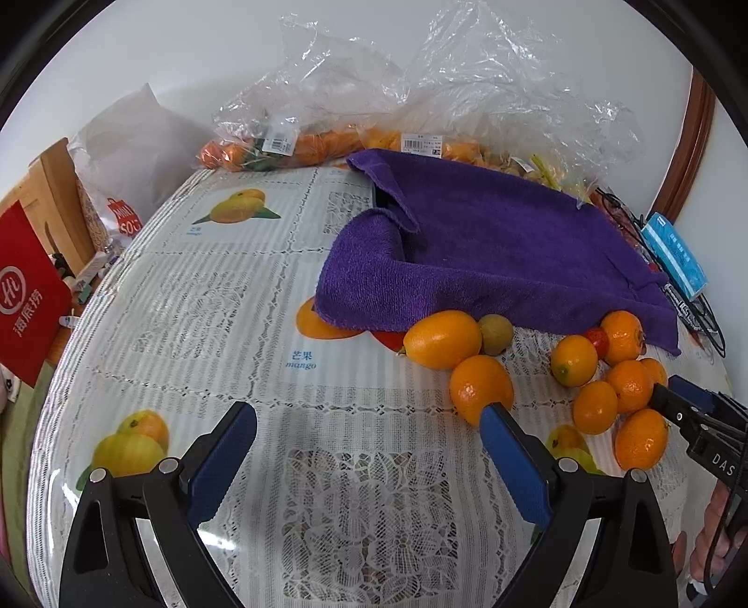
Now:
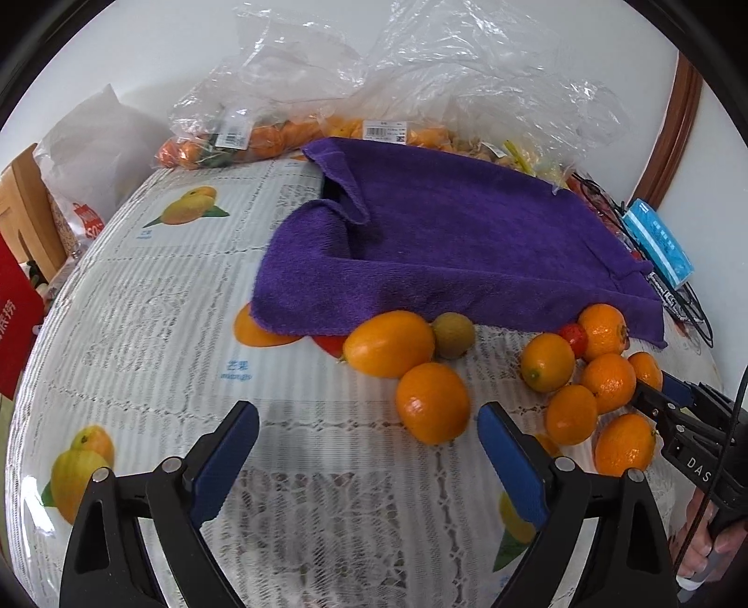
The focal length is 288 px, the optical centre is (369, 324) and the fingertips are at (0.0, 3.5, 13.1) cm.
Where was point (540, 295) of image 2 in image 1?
[568, 301]
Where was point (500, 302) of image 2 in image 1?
[534, 307]
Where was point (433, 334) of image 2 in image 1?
[480, 332]
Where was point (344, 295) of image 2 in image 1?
[404, 295]
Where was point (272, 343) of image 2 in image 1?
[334, 336]
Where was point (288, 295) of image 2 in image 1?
[352, 293]
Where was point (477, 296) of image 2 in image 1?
[516, 301]
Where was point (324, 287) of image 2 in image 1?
[387, 287]
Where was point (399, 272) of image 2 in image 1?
[452, 276]
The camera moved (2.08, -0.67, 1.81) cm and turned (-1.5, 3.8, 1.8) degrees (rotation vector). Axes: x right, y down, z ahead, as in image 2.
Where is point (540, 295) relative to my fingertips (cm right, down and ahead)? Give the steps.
Same point in image 1: (568, 301)
Lens distortion: too large to triangulate
Depth by eye ≈ 15.2 cm
Right of the camera ≈ 10.4 cm
Down from the camera ≈ -1.8 cm
From the fingertips = (right, down, depth) - fingertips = (10.4, -1.8, 15.2) - (0.0, 3.5, 13.1) = (10.4, -5.3, 2.1) cm
Is that point where the fingertips would close? no
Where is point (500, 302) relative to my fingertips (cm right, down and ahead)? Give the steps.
Same point in image 1: (534, 307)
Lens distortion: too large to triangulate
Depth by eye ≈ 15.4 cm
Right of the camera ≈ 7.6 cm
Down from the camera ≈ -1.3 cm
From the fingertips = (right, down, depth) - fingertips = (7.6, -1.3, 15.4) - (0.0, 3.5, 13.1) = (7.6, -4.8, 2.3) cm
Is that point where the fingertips would close? no
